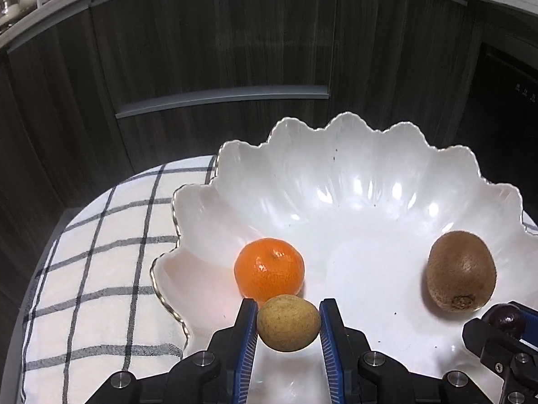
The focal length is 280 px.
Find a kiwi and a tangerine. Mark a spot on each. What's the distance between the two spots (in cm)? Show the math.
Kiwi: at (461, 274), depth ≈ 16.0 cm
Tangerine: at (267, 268), depth ≈ 17.2 cm
Offset in the image plane ≈ 12.9 cm
Depth offset = 17.2 - 16.0 = 1.2 cm
Total distance = √(offset in the image plane² + depth offset²) = √(12.9² + 1.2²) = 13.0 cm
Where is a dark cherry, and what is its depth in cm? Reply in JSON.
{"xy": [506, 317], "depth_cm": 11.3}
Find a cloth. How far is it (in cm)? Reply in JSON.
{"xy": [96, 319], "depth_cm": 18.4}
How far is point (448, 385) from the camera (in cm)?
5.9
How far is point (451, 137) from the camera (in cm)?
72.5
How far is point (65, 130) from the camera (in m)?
0.61
